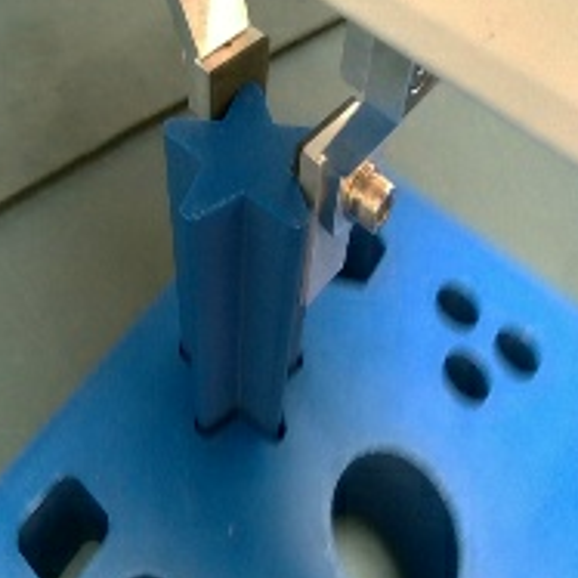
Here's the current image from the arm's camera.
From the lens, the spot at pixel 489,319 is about 21.0 centimeters away.
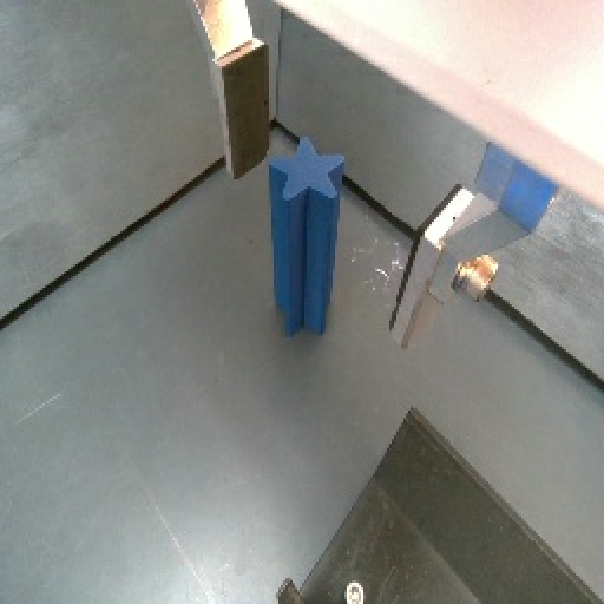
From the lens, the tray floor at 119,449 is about 23.6 centimeters away.
